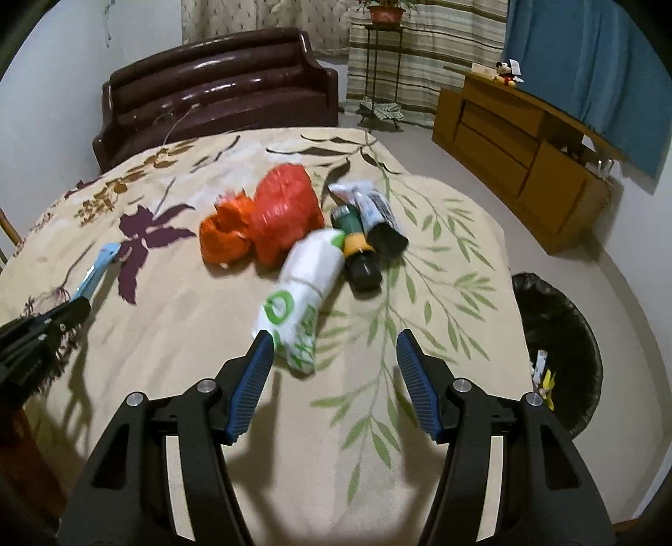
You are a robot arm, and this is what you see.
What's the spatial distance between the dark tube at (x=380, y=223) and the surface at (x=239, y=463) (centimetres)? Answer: around 16.1 cm
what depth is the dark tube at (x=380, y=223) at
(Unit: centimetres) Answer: around 16.1 cm
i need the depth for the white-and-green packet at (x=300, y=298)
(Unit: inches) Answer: around 5.3 in
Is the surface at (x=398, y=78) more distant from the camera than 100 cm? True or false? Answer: true
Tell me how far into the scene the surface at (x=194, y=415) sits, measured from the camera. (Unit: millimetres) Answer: around 57 mm
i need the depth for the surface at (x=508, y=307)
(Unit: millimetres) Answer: around 155 mm
